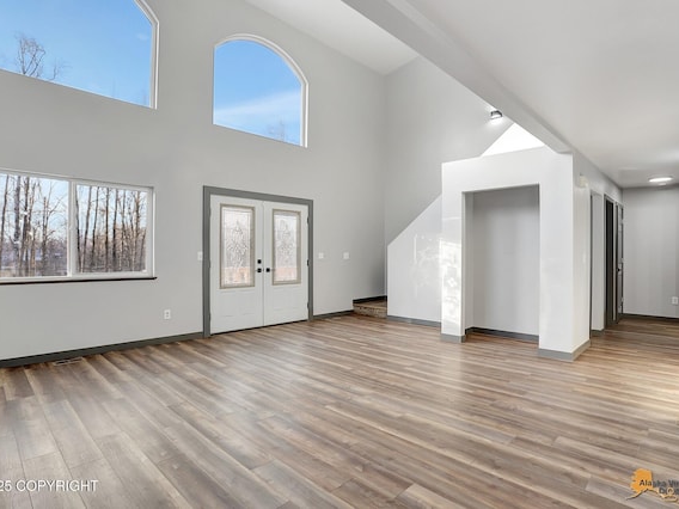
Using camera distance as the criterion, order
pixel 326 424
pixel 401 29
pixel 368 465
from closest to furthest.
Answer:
pixel 401 29 < pixel 368 465 < pixel 326 424

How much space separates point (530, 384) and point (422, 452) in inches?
69.9

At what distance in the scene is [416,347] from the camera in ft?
16.8

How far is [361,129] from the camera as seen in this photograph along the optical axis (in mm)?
8427

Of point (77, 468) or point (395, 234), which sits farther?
point (395, 234)

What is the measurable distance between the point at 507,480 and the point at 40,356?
491 cm

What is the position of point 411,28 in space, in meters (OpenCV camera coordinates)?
(0.35, -1.09, 1.86)

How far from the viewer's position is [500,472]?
7.06 ft

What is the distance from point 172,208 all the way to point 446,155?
541 cm

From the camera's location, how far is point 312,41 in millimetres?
7423

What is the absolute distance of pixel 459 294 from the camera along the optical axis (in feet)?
17.7

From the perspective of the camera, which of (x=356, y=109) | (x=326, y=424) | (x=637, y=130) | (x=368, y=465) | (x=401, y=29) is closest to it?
(x=401, y=29)

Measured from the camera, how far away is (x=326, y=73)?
7.70 m

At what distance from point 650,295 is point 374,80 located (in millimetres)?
7094

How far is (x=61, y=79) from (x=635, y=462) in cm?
650

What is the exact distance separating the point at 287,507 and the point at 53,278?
4242 millimetres

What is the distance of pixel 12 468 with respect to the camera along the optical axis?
2291 millimetres

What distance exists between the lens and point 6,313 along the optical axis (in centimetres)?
431

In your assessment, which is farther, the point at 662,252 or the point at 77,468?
the point at 662,252

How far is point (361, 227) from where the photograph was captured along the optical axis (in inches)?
329

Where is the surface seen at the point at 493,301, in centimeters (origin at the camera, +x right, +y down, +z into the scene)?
(230, 71, 576)

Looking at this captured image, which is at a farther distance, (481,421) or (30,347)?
(30,347)

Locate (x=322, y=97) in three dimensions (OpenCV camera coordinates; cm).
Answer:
(-33, -306, 760)
